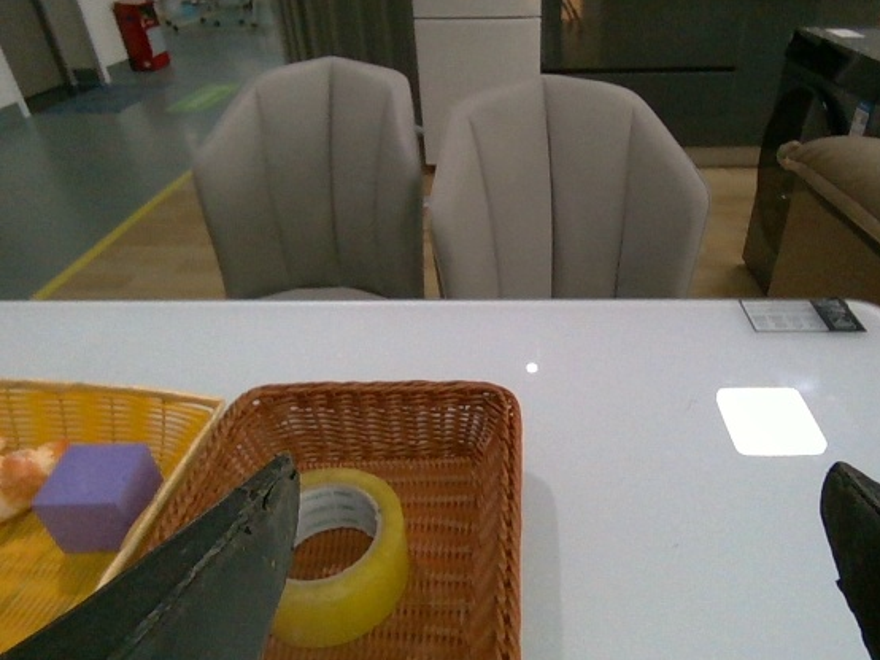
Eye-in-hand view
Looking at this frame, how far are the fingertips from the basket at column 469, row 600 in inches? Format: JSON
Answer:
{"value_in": 15.0}
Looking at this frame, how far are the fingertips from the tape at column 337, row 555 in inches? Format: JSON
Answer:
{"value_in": 16.6}
